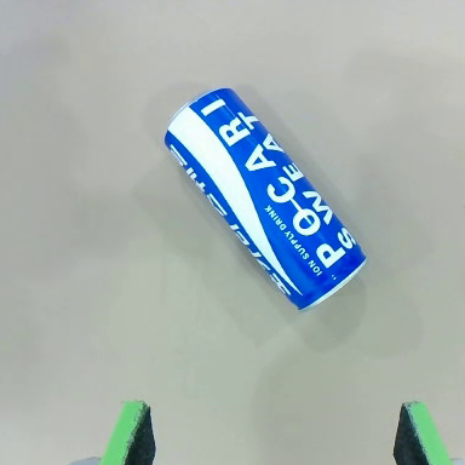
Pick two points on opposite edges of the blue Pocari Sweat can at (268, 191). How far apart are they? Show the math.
Real size ≈ 4.8 cm
Edge pixels: (229, 223), (297, 168)
Size in pixels = √((297 − 229)² + (223 − 168)²) = 87 px
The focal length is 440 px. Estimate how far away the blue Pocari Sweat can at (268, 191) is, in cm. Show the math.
Depth = focal length × real size ÷ size in pixels = 440 × 4.8 ÷ 87 = 24.3 cm
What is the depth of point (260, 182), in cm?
22.6
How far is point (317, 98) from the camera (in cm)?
27.3
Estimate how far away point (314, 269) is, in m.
0.23
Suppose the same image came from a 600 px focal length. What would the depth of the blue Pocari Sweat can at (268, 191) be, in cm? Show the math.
Depth = focal length × real size ÷ size in pixels = 600 × 4.8 ÷ 87 = 33.1 cm
